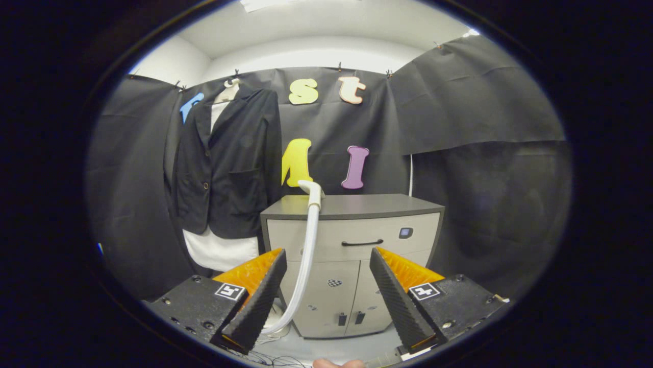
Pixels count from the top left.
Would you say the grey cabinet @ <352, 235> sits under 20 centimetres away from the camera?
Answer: no
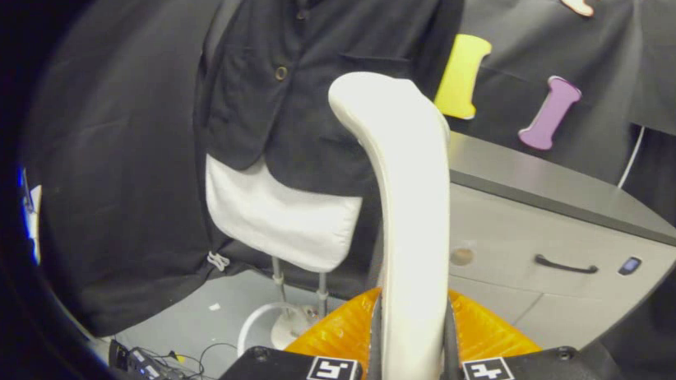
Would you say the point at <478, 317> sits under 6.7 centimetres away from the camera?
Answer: no
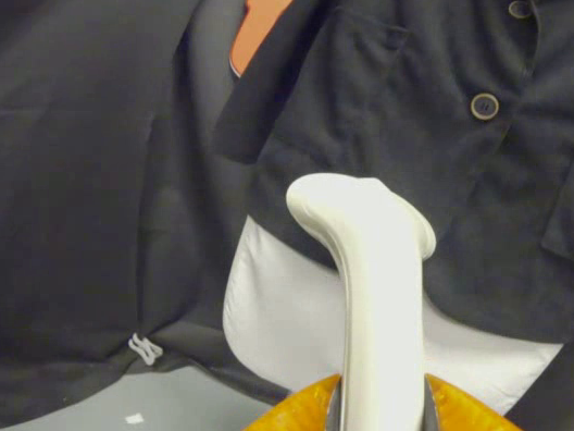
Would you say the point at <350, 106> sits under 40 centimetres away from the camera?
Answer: yes
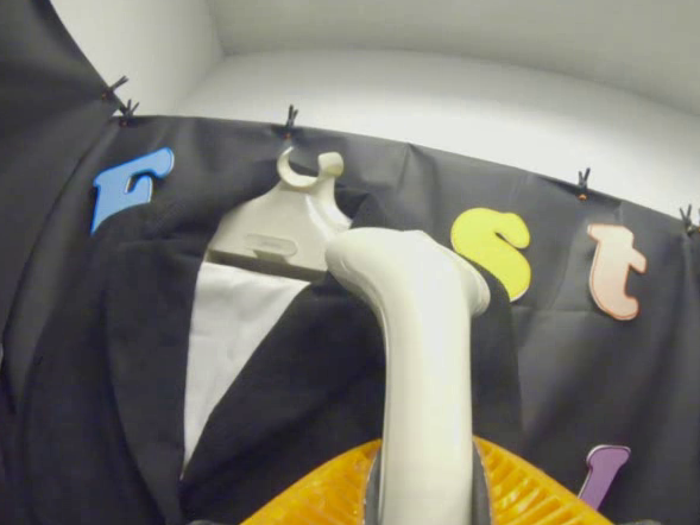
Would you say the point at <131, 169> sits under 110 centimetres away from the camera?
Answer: yes
